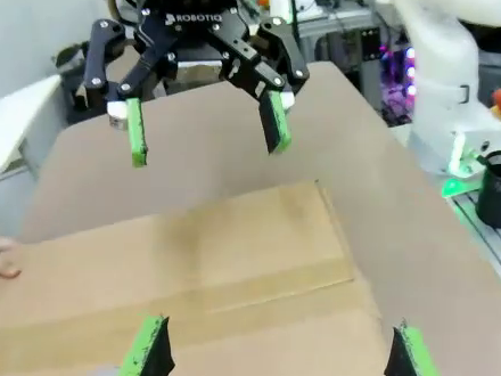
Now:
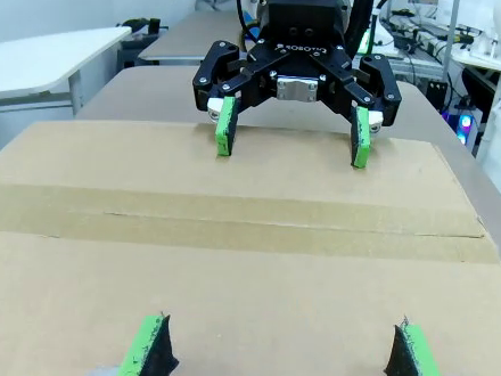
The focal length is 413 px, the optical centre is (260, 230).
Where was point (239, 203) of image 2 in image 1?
[155, 308]
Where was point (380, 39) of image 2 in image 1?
[301, 4]
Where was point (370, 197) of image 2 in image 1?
[256, 271]
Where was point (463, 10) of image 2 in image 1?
out of view
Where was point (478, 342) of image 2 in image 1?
out of view
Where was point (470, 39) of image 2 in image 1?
out of view
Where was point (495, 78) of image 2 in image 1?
hidden
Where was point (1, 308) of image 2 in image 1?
out of view
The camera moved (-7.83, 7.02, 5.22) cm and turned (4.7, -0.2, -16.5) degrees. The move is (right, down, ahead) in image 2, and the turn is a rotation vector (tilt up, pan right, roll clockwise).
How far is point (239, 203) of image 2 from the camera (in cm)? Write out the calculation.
Same point in image 1: (155, 308)
Lens distortion: small
Without the rotation = (155, 308) rotated by (-4.7, 0.2, 16.5) degrees = (132, 310)
Shift in x = 132 − 239 = -107 px
Pixels from centre = 132 − 260 = -128 px
Depth = (focal length × move right − pixels from centre × move ahead) / shift = (413 × (-7.83) − (-128) × 5.22) / (-107) = (-3233.79 − (-668.16)) / (-107) = -2565.63 / (-107) = 24.0 cm
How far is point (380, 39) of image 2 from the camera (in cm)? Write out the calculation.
Same point in image 1: (301, 4)
Lens distortion: too large to triangulate
Depth by eye ≈ 149.8 cm
